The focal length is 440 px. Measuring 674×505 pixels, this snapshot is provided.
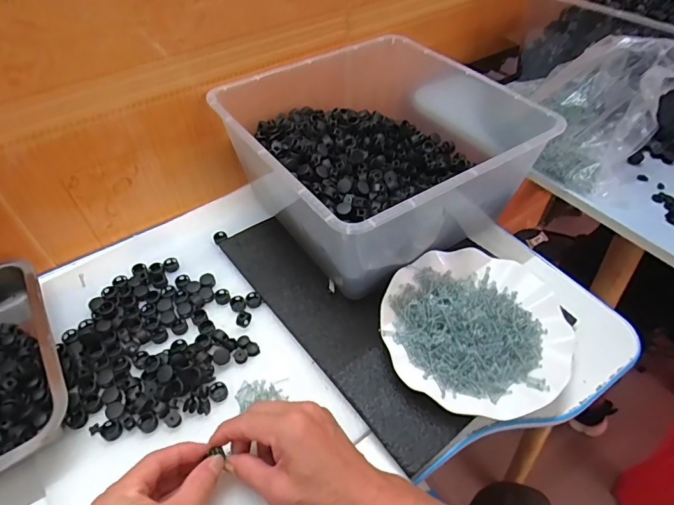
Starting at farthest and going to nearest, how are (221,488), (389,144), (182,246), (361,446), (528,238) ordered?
(528,238)
(389,144)
(182,246)
(361,446)
(221,488)

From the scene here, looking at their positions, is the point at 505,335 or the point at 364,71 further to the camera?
the point at 364,71

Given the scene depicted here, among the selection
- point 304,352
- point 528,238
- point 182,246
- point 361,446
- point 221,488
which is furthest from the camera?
point 528,238

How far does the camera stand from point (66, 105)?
17.82 inches

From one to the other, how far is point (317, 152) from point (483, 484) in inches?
32.59

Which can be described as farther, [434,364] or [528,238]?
[528,238]

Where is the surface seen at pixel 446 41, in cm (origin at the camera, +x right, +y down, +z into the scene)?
(18.4, -35.5, 74.1)

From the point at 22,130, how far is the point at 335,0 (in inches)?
15.25

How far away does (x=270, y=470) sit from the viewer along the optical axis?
342 millimetres

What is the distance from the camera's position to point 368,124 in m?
0.61

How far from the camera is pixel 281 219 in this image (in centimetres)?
57.2

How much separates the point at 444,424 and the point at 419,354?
6.5 cm

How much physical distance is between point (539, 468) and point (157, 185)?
3.370ft

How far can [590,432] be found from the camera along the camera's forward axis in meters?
1.02

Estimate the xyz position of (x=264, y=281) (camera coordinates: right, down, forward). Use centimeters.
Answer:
(-8.4, 3.4, 51.4)

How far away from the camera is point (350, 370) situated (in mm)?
434

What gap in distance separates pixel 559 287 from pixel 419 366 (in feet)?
0.66

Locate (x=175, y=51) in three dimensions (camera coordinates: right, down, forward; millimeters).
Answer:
(-177, -221, 483)

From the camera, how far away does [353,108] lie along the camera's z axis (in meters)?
0.67

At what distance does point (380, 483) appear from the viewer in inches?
13.27

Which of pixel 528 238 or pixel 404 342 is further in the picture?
pixel 528 238

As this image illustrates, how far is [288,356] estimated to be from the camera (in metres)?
0.46

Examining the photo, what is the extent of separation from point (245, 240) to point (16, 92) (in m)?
0.27
